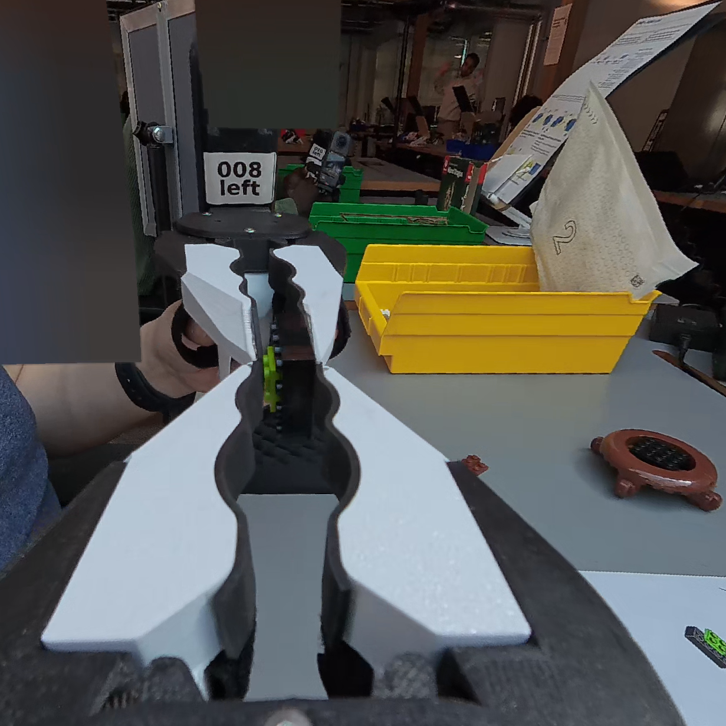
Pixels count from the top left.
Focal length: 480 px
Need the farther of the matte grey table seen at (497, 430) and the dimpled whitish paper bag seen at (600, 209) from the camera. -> dimpled whitish paper bag
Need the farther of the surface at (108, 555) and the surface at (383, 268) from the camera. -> surface at (383, 268)
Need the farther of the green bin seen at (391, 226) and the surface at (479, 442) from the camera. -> green bin seen at (391, 226)
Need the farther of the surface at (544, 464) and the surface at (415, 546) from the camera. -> surface at (544, 464)
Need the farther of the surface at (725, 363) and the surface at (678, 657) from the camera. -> surface at (725, 363)
